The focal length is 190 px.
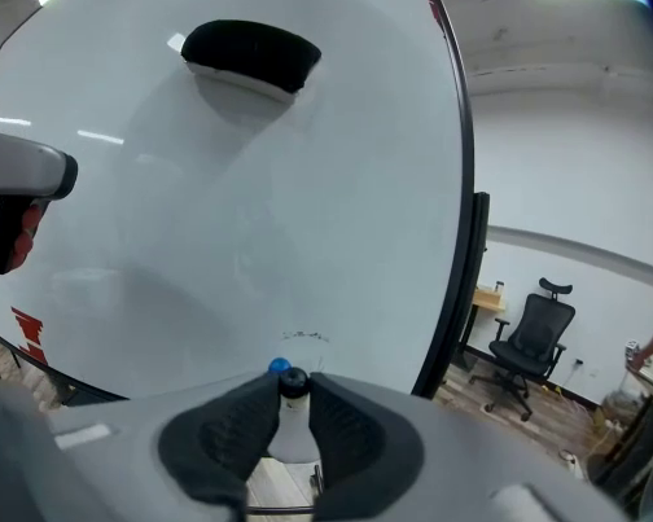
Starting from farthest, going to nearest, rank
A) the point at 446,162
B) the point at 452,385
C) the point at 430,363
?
1. the point at 452,385
2. the point at 430,363
3. the point at 446,162

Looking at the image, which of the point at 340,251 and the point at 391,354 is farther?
the point at 391,354

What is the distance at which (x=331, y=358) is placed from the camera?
201 mm

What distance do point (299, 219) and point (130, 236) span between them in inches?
6.61

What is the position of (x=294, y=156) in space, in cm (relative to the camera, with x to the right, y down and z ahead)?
(-2.6, -9.4, 16.3)

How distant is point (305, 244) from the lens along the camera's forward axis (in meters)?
0.18

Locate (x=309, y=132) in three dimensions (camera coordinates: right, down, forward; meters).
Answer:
(-0.013, -0.117, 0.162)

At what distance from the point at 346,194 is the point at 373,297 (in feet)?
0.35

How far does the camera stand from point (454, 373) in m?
1.62

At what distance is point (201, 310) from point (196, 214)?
91mm

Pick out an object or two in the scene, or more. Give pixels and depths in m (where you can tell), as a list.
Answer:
- marker (293,384): 0.094 m
- eraser (249,55)

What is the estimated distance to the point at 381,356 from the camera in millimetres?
218

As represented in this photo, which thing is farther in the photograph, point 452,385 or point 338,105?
point 452,385

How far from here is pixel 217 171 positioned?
0.484 ft

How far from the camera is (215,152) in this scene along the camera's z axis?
14.4cm

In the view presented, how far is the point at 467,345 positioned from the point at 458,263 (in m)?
2.47

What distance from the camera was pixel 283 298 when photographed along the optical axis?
17.8 centimetres

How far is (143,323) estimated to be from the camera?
14.3 cm
